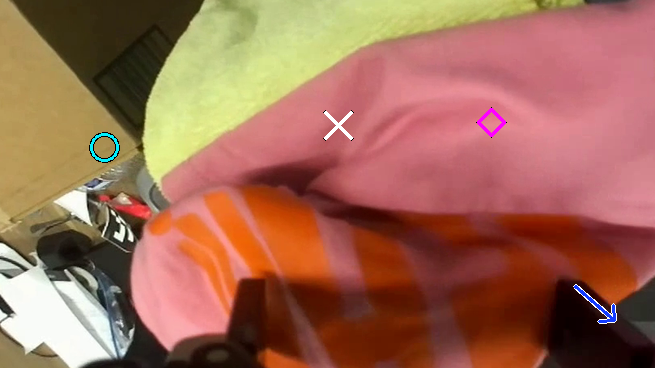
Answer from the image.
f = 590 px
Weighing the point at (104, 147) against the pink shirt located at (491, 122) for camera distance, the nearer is the pink shirt located at (491, 122).
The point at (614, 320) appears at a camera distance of 13.6 cm.
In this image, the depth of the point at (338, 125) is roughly 16.9 cm.
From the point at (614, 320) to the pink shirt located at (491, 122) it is 5.3 cm.
